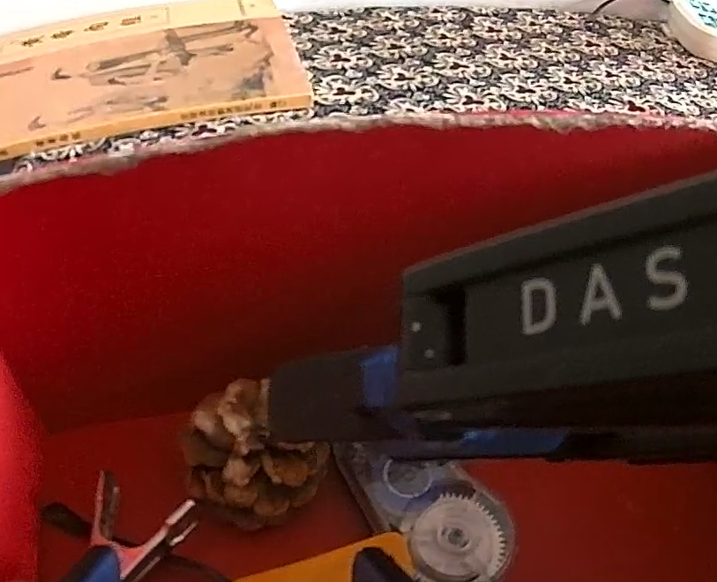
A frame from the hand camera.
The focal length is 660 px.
Q: Depth estimate for the spot at pixel [158, 313], please. (Unit: millimeters)
A: About 204 millimeters.
Q: The spot at pixel [427, 526] is less than 110 millimeters from camera, true? Write 1 for yes and 0 for no.
A: 0
Q: What's the length of the vector from the spot at pixel [11, 399] to the spot at pixel [104, 512], in millimeters?
A: About 52 millimeters.
Q: Find the distance between the spot at pixel [129, 382] and the camera. (Unit: millimeters)
A: About 225 millimeters.
Q: Measure the spot at pixel [129, 382] to the spot at pixel [116, 213], straight line. (Unit: millimeters)
A: About 77 millimeters.
Q: how far away is the spot at pixel [11, 399] from the camera in this shot
(Unit: millimeters)
A: About 200 millimeters.
Q: Okay, the spot at pixel [289, 96] versus the spot at pixel [116, 213]: which one's closer to the camera?
A: The spot at pixel [116, 213].
